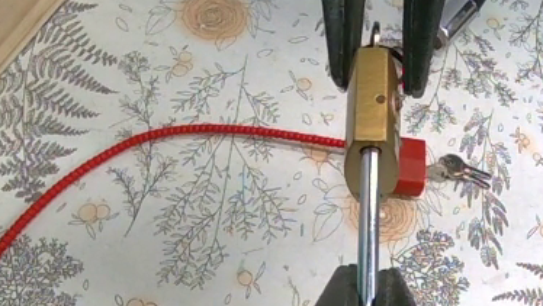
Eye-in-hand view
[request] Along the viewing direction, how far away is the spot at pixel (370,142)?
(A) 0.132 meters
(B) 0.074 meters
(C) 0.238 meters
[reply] A
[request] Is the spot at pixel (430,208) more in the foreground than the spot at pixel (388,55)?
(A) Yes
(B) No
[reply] B
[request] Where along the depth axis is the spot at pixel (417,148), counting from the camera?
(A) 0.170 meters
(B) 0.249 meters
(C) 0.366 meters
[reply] C
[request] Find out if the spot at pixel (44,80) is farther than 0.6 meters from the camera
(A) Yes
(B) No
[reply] B
